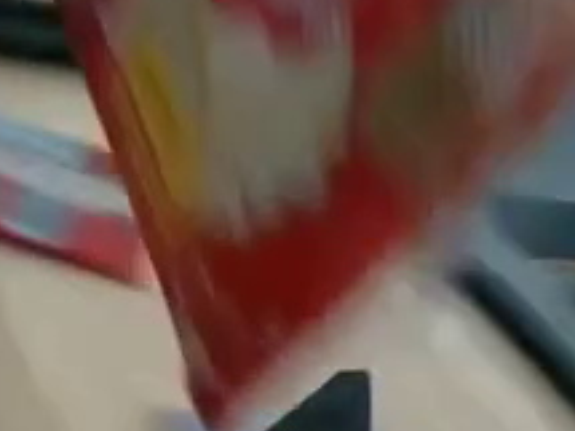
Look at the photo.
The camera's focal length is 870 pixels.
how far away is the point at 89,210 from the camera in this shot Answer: 17.9 in
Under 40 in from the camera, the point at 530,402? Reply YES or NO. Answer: YES
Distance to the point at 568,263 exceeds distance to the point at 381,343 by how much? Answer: 88.5 in
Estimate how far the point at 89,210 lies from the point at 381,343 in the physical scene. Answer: 6.6 in
